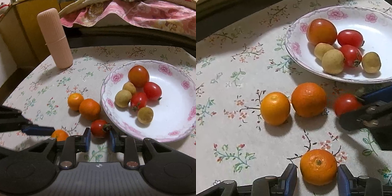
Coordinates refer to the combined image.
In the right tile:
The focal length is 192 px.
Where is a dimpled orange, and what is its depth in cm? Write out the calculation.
Pixel: (318, 166)
Opposite edges: (318, 149), (318, 185)
Apparent size = 185 - 149 = 36 px
Real size ~ 3.1 cm
Depth = focal length * real size / apparent size = 192 * 3.1 / 36 = 16.5 cm
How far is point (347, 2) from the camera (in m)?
0.340
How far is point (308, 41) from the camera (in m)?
0.258
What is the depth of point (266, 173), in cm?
17.5
